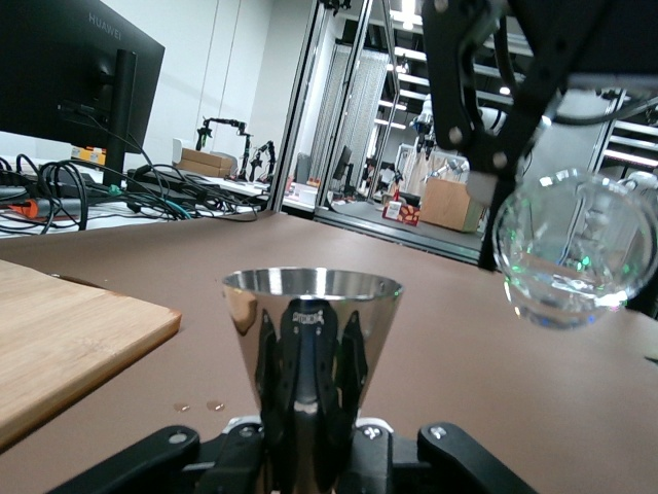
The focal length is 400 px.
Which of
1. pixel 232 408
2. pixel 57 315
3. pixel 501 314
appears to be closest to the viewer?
pixel 232 408

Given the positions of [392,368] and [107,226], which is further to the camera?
[107,226]

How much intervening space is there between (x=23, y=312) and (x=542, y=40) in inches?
15.23

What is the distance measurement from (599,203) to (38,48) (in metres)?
0.96

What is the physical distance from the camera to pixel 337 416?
9.2cm

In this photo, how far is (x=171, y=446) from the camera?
0.11 m

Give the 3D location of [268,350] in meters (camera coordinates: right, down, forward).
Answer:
(-0.014, 0.022, 0.088)

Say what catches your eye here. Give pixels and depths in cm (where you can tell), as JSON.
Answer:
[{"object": "glass", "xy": [573, 252]}, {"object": "jigger", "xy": [311, 345], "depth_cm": 8.6}]

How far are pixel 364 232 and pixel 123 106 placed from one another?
1.11m

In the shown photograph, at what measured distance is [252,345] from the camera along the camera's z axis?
0.299 feet

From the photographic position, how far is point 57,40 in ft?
2.58

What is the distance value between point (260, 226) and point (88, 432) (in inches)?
32.95

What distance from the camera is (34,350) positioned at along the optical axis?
0.26 meters

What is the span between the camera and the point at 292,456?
9.4cm

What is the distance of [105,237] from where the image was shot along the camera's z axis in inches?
23.87

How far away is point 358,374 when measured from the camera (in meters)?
0.09

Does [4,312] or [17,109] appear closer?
[4,312]

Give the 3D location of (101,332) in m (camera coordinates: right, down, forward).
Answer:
(-0.176, 0.062, 0.299)
